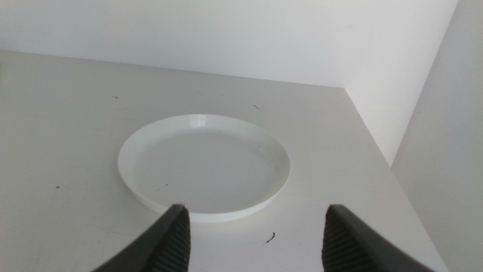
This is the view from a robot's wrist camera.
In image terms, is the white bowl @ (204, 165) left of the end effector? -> Yes
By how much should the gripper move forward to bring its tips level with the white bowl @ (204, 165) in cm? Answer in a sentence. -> In the pointing direction, the distance still to close between the jaws and the white bowl @ (204, 165) is 25.4 centimetres.
